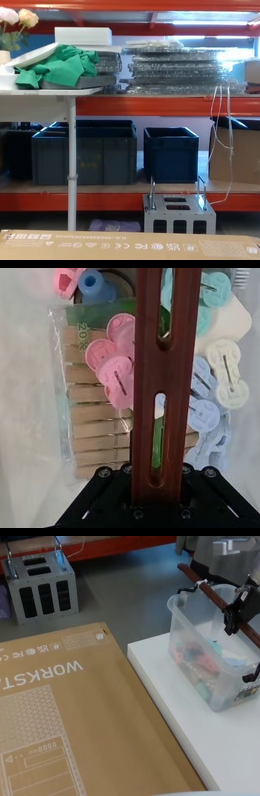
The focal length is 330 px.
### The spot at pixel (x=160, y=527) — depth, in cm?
The camera is 11.7 centimetres from the spot at pixel (x=160, y=527).

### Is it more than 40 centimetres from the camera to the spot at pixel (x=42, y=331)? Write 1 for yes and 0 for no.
0

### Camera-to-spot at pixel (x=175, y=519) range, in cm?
12.0 centimetres.

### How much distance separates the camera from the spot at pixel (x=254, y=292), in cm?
The spot at pixel (x=254, y=292) sits about 26.3 centimetres away.

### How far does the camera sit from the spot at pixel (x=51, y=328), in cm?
Around 27.6 centimetres.

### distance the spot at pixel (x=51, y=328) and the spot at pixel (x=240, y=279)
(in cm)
About 15.6 centimetres, straight-line.

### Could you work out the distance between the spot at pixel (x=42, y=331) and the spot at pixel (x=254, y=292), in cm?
Looks like 17.5 centimetres.

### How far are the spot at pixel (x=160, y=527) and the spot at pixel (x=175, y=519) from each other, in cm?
About 0.7 centimetres, straight-line.

